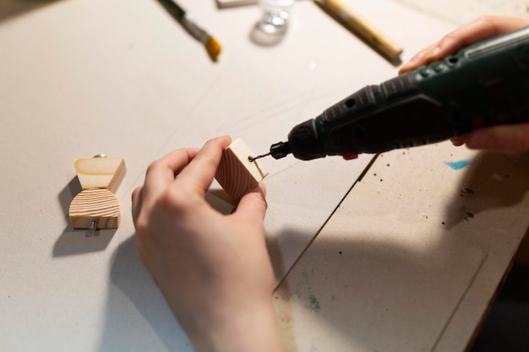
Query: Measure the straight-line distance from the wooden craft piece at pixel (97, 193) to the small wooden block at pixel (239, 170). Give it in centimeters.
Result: A string stretched from the wooden craft piece at pixel (97, 193) to the small wooden block at pixel (239, 170) would measure 12.5 centimetres.
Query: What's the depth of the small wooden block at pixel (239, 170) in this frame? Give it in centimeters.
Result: Looking through the camera, the small wooden block at pixel (239, 170) is about 51.4 centimetres away.
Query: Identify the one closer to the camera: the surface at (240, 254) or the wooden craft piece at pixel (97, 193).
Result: When the surface at (240, 254) and the wooden craft piece at pixel (97, 193) are compared by distance to the camera, the closer is the surface at (240, 254).
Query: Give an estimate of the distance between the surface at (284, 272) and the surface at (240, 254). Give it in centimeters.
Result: The distance separating the surface at (284, 272) and the surface at (240, 254) is roughly 6.1 centimetres.
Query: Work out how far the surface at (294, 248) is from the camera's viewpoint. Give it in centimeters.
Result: The distance between the camera and the surface at (294, 248) comes out to 52.1 centimetres.
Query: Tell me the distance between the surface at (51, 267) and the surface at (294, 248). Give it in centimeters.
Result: The surface at (294, 248) lies at a distance from the surface at (51, 267) of about 19.6 centimetres.
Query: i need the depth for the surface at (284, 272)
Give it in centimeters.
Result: The camera is separated from the surface at (284, 272) by 50.8 centimetres.
